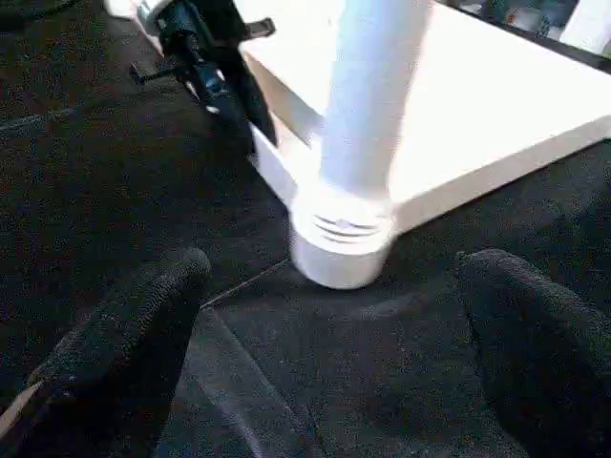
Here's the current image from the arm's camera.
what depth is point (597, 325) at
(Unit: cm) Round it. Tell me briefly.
Seen from the camera, point (597, 325) lies at a depth of 6 cm.
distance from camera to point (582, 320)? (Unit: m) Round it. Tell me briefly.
Along the camera's viewing axis, point (582, 320) is 0.07 m out.
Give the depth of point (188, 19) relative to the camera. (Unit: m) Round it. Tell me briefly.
Point (188, 19) is at a depth of 0.25 m.
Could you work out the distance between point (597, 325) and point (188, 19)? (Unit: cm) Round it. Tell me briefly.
Straight-line distance, point (597, 325) to point (188, 19): 28 cm.
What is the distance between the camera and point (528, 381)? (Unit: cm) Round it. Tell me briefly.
Relative to the camera, point (528, 381) sits at a depth of 7 cm.
